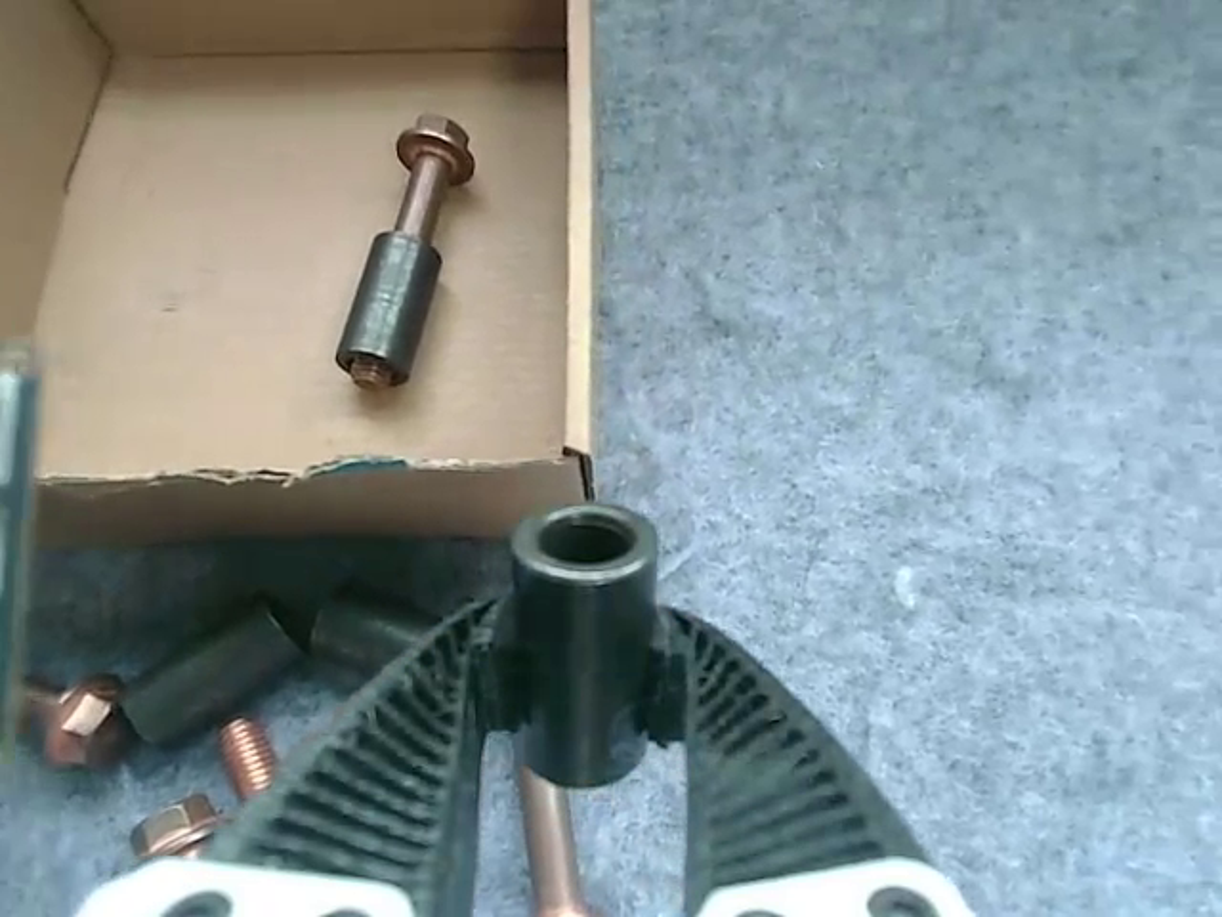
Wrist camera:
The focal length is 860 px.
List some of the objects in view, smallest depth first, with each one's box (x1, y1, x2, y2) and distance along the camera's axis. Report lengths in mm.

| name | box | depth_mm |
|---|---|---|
| copper bolt | [130, 793, 221, 860] | 168 |
| copper bolt | [517, 764, 596, 917] | 171 |
| copper bolt | [19, 672, 136, 770] | 175 |
| copper bolt | [220, 718, 279, 800] | 181 |
| copper bolt | [395, 115, 475, 243] | 224 |
| cardboard box | [0, 0, 594, 543] | 237 |

